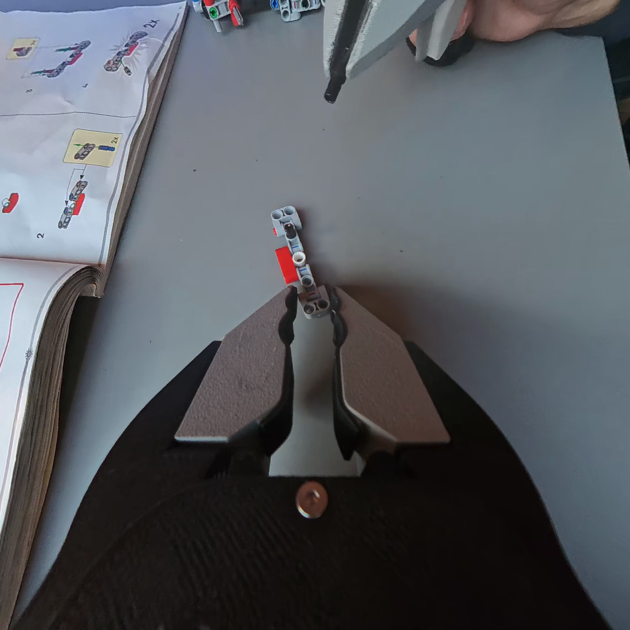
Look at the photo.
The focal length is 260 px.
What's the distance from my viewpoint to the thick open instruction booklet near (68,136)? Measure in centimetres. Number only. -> 19.7
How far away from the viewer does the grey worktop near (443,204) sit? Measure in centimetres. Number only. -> 16.1
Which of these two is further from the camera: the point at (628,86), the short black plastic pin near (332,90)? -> point at (628,86)
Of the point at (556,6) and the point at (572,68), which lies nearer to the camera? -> point at (556,6)
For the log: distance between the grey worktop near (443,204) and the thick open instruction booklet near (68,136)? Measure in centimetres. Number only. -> 27.2
